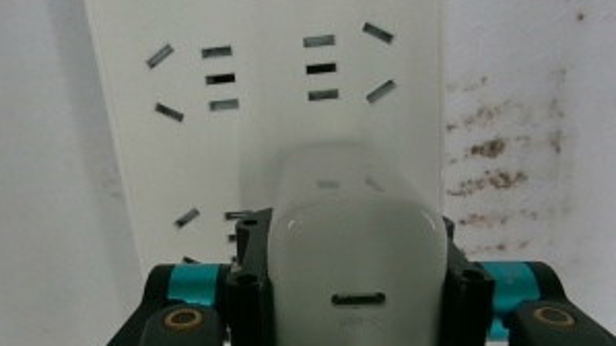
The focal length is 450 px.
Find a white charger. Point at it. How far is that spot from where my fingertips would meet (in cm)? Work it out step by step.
Where the fingertips would meet: at (329, 246), depth ≈ 11.2 cm
White charger: at (357, 241), depth ≈ 7.6 cm
Forward = object depth - fingertip depth = 7.6 - 11.2 = -3.6 cm
Right of the fingertips ≈ 0.2 cm
Down from the fingertips ≈ -0.3 cm
Total distance = sqrt(forward^2 + right^2 + down^2) = sqrt((-3.6)^2 + 0.2^2 + (-0.3)^2) = 3.6 cm
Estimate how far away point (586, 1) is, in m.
0.128
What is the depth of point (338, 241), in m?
0.076
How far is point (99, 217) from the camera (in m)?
0.154
